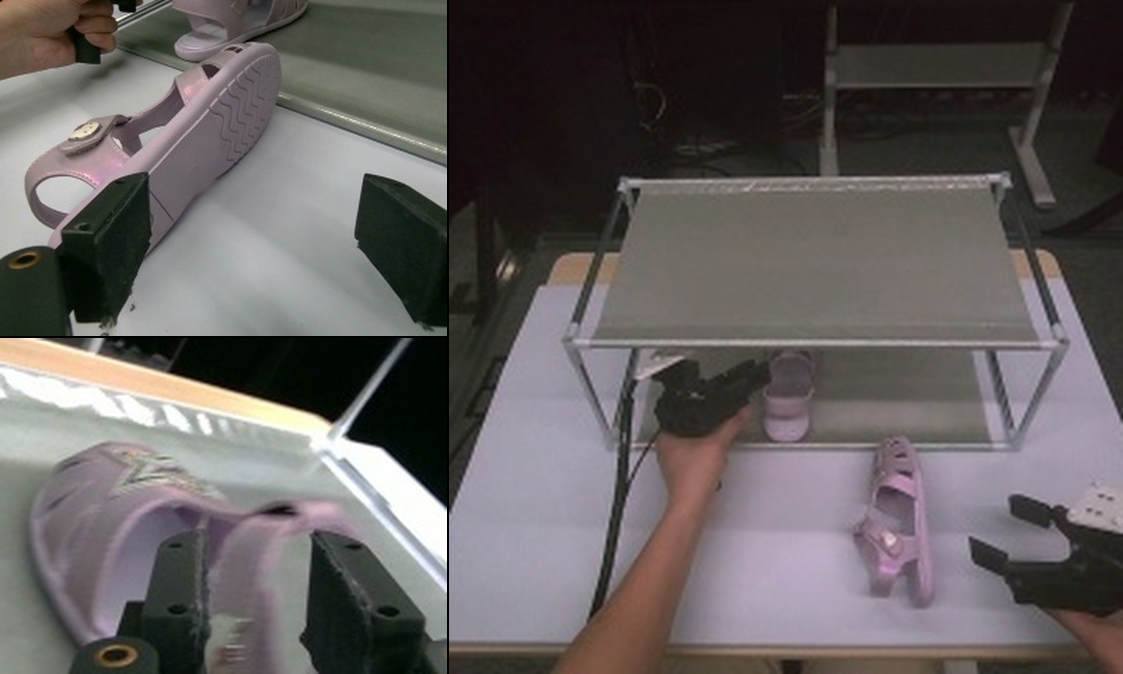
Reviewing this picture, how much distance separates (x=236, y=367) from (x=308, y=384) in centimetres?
22.9

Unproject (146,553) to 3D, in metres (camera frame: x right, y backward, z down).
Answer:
(-0.025, -0.167, 0.016)

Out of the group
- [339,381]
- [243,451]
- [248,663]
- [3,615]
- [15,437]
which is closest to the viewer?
[248,663]

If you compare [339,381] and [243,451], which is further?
[339,381]

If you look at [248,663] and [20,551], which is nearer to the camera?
[248,663]

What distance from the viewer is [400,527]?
15.23 inches

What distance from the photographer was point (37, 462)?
0.221m

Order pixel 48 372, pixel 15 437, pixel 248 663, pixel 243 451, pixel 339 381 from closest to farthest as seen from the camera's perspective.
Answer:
pixel 248 663 → pixel 15 437 → pixel 48 372 → pixel 243 451 → pixel 339 381

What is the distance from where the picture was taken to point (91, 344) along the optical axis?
1.657 metres

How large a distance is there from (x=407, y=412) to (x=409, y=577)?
0.992 metres

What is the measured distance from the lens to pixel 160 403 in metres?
0.333

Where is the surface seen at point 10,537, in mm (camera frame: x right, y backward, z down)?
(-75, -180, 11)

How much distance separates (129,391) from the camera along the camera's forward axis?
1.076 feet

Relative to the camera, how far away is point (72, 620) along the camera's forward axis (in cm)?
15.4

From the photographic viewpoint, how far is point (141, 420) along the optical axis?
0.301m

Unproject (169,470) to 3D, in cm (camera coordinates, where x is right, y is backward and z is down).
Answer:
(-1.9, -18.3, -1.2)

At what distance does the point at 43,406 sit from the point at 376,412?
1145 mm

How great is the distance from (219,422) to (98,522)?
8.35 inches

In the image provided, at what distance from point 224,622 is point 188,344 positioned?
162.8cm

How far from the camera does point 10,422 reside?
23.5cm

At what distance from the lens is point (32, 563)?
176mm

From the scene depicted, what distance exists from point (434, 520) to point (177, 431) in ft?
0.805
